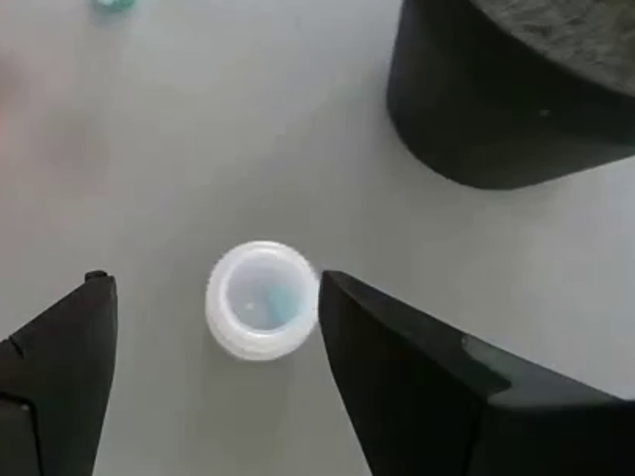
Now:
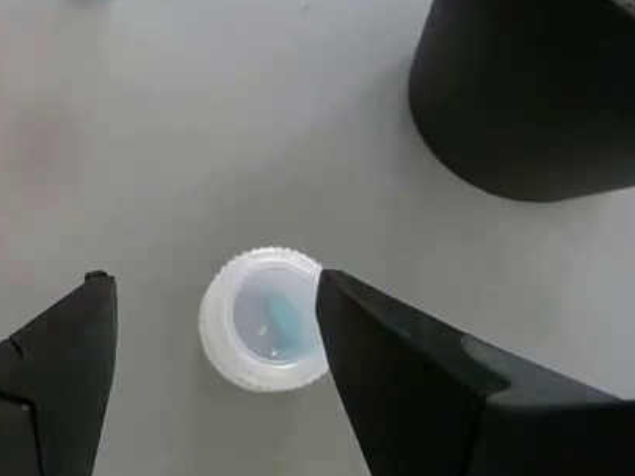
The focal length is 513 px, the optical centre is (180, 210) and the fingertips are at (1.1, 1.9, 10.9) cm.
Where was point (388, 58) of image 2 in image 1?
[366, 61]
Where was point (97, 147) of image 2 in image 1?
[116, 147]
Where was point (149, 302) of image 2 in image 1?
[158, 290]
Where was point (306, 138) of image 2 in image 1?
[293, 136]
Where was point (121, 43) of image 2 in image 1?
[137, 55]
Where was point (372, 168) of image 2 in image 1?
[351, 161]
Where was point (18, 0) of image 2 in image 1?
[49, 21]
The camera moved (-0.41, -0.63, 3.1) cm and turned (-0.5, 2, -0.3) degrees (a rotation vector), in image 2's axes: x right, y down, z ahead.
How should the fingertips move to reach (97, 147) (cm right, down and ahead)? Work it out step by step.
In image 1: (116, 147)
Lens distortion: small
Without the rotation = (116, 147) rotated by (0.5, -2, 0.3) degrees = (98, 142)
Parallax in y = 142 - 147 = -5 px, too small to triangulate
Estimated depth ≈ 19.0 cm
Right of the camera = (x - centre x) * depth / focal length = (97 - 180) * 19.0 / 513 = -3.1 cm
Down from the camera = (y - centre y) * depth / focal length = (147 - 210) * 19.0 / 513 = -2.3 cm
Offset = (right, down, depth) - fingertips = (-3.1, -2.3, 19.0) - (1.1, 1.9, 10.9) = (-4.2, -4.2, 8.1) cm
Between the fingers? no
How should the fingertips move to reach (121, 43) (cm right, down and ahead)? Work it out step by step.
In image 1: (137, 55)
Lens distortion: small
Without the rotation = (137, 55) rotated by (0.5, -2, 0.3) degrees = (120, 49)
Parallax in y = 49 - 43 = 6 px, too small to triangulate
Estimated depth ≈ 20.2 cm
Right of the camera = (x - centre x) * depth / focal length = (121 - 180) * 20.2 / 513 = -2.3 cm
Down from the camera = (y - centre y) * depth / focal length = (43 - 210) * 20.2 / 513 = -6.6 cm
Offset = (right, down, depth) - fingertips = (-2.3, -6.6, 20.2) - (1.1, 1.9, 10.9) = (-3.4, -8.5, 9.3) cm
Between the fingers? no
